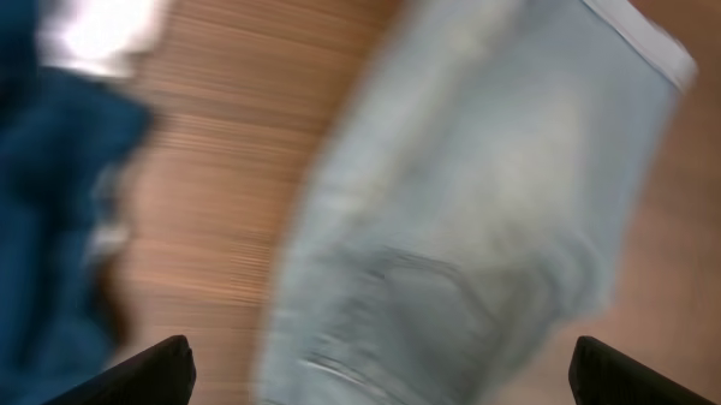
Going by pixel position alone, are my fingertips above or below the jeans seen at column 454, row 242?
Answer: Below
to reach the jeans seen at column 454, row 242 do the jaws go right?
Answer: Yes
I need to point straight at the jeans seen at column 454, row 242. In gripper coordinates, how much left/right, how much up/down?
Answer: Right: 61 millimetres, down: 99 millimetres
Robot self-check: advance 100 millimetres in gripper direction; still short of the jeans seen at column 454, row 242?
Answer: Yes
